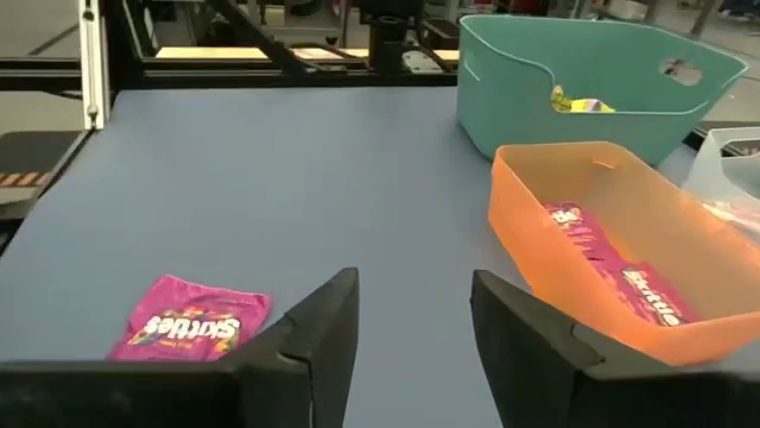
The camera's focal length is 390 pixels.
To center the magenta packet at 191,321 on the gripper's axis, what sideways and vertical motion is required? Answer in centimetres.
13.0 centimetres left; 9.0 centimetres down

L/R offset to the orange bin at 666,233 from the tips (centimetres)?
21.0 centimetres right

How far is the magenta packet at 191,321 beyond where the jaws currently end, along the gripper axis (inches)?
Approximately 4.1 inches

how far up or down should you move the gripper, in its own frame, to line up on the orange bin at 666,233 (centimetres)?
6.3 centimetres down

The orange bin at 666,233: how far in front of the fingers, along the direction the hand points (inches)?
Approximately 7.1 inches

